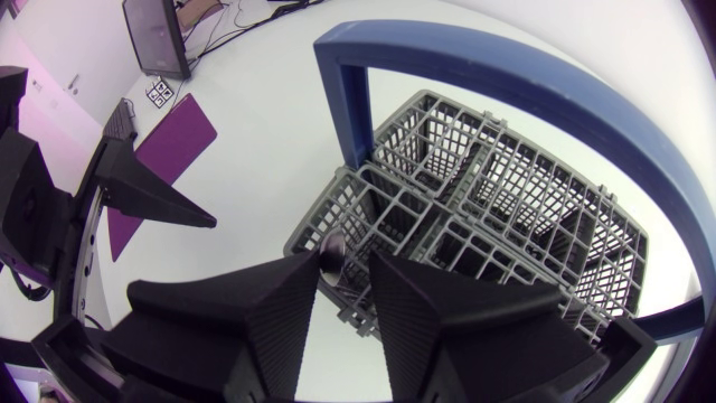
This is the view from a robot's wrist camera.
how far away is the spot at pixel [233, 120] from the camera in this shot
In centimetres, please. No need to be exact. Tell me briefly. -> Depth: 39 centimeters.
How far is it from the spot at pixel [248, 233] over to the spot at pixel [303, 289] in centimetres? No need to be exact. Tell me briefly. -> They're about 23 centimeters apart.
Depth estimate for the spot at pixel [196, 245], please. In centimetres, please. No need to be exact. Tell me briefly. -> About 30 centimeters.
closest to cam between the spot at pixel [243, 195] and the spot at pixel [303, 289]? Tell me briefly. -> The spot at pixel [303, 289] is nearer.
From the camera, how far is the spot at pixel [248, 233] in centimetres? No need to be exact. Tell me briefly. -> Its depth is about 29 centimeters.
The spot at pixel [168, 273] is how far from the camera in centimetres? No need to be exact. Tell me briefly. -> Approximately 29 centimeters.
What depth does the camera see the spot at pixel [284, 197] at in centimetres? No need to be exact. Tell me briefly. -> 30 centimeters or so.
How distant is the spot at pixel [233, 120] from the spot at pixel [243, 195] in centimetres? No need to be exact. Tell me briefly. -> 16 centimeters or so.
